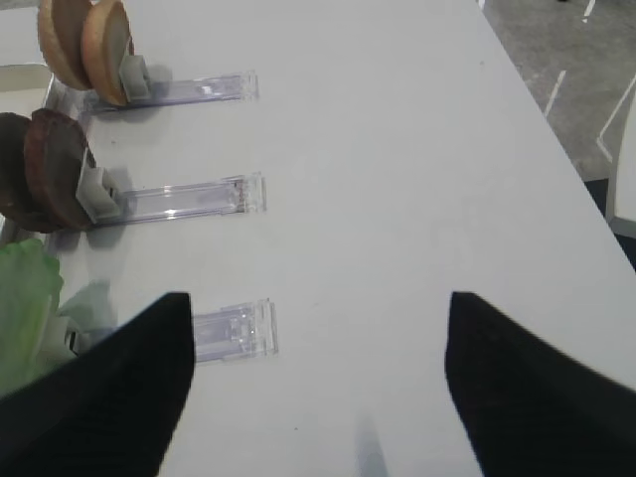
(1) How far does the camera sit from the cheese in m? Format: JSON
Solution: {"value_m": null}
